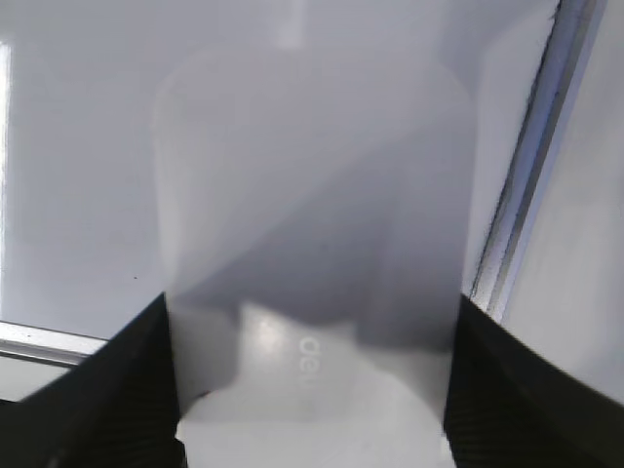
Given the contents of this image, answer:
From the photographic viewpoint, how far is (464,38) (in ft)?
0.706

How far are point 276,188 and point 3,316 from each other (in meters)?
0.237

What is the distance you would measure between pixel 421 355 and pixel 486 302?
16.1 cm

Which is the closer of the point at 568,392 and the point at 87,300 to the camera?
the point at 568,392

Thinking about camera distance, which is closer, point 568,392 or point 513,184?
point 568,392

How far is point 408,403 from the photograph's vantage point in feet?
0.345

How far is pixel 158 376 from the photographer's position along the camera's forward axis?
0.092 meters

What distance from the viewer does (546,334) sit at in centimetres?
25.9

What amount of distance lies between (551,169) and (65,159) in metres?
0.237

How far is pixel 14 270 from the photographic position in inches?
9.88

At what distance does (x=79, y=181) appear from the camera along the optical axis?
9.40 inches

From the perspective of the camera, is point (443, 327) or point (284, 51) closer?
point (443, 327)

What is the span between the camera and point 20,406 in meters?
0.071

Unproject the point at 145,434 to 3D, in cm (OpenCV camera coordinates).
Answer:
(-3.0, 3.9, 8.6)

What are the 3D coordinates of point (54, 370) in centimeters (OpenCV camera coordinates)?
(-13.5, 8.0, 25.1)

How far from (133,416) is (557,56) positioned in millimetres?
220

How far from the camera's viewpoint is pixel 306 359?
10.0 centimetres
